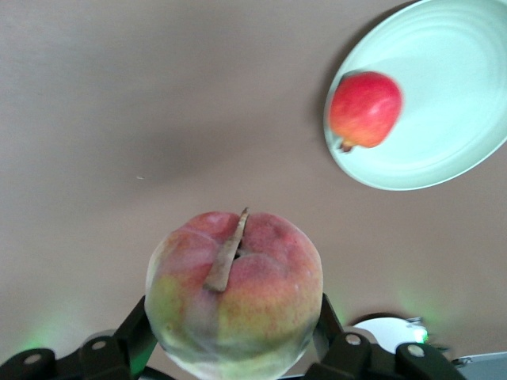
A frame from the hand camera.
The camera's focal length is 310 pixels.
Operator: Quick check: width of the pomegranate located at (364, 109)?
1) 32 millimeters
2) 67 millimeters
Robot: 2
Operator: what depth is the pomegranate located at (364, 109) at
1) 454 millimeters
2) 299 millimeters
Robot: 2
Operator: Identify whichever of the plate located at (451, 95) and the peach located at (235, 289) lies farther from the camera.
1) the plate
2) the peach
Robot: 1
